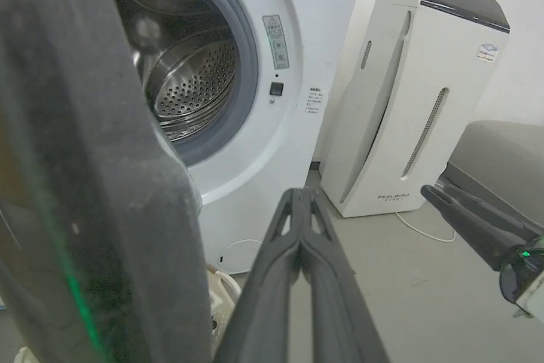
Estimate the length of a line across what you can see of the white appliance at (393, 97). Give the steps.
True size ~ 38.7 cm
Edge pixels: (350, 81), (465, 124)
Size in the image = sqrt((465 - 350)**2 + (124 - 81)**2) = 123 px
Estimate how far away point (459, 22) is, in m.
0.699
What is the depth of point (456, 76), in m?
0.796
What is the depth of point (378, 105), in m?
0.841
